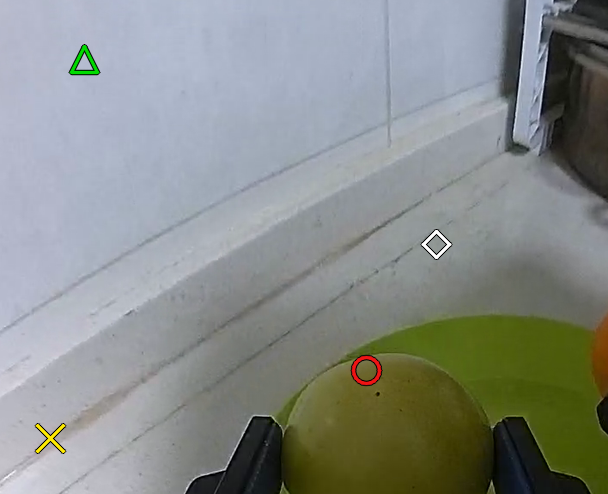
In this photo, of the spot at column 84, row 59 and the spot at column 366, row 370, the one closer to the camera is the spot at column 366, row 370.
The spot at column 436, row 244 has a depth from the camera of 332 millimetres.
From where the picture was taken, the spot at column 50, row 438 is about 238 millimetres away.
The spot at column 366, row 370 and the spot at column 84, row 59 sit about 176 millimetres from each other.
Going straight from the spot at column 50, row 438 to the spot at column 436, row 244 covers 257 millimetres.
